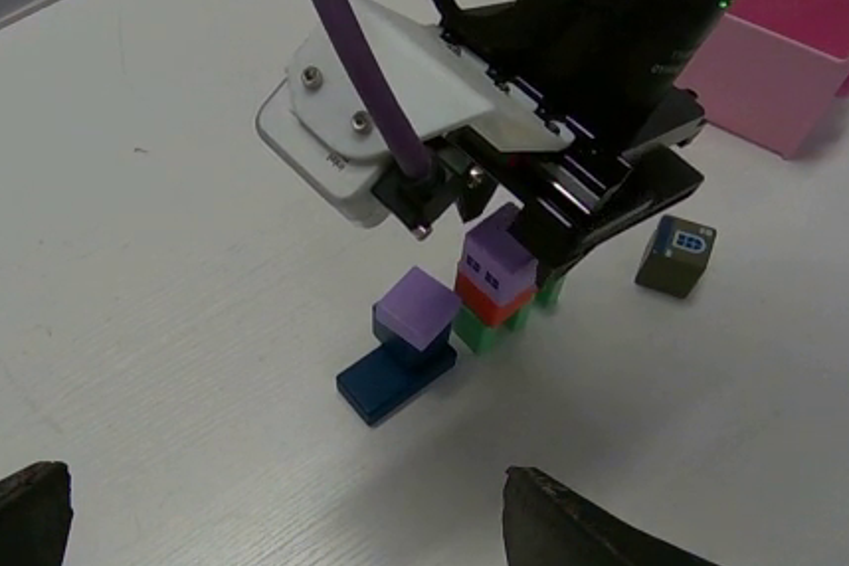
Q1. Viewed upside down, would the blue block @ (375, 386) look higher in the photo than the dark grey block @ (677, 254)?
A1. yes

Q2. Coming at the dark grey block @ (677, 254) from the side nearest the gripper: is that from the right or left in the image?
A2. left

Q3. To make space for a caption beside the blue block @ (375, 386), away from the dark grey block @ (677, 254), should the image be padded on the left or right edge?
A3. left

Q4. Counting everything to the gripper's right as seen by the camera, is the purple block @ (418, 307) one of the things counted?
A4. yes

